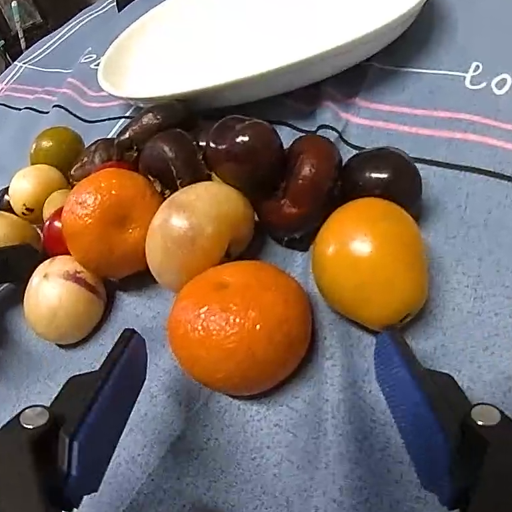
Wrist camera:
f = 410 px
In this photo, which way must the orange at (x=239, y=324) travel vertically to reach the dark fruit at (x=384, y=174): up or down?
up

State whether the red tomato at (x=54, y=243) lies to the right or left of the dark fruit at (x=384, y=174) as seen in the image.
left

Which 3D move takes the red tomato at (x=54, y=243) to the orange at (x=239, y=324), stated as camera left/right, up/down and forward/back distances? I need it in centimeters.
right 9.5 centimeters, down 2.0 centimeters, back 6.9 centimeters

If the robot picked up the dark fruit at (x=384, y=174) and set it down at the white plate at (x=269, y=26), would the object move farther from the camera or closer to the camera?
farther

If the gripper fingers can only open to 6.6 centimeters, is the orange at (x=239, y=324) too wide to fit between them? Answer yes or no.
no

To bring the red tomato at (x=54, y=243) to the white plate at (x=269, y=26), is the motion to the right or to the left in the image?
right

